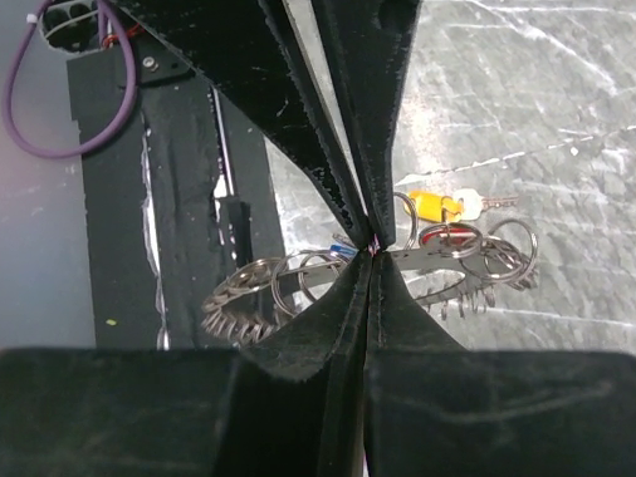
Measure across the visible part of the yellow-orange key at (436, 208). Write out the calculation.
Real span ≈ 3.9 cm
Endpoints: (415, 203), (462, 214)
Span in the image = √((462 - 415)² + (214 - 203)²) = 48 px
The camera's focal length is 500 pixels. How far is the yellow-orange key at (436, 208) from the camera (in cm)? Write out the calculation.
Distance from the camera = focal length × real span / span in the image = 500 × 3.9 / 48 = 40.6 cm
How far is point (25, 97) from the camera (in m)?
0.447
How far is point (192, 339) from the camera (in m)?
0.377
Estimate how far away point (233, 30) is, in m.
0.079
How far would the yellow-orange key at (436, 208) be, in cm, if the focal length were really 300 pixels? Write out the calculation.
Distance from the camera = focal length × real span / span in the image = 300 × 3.9 / 48 = 24.4 cm
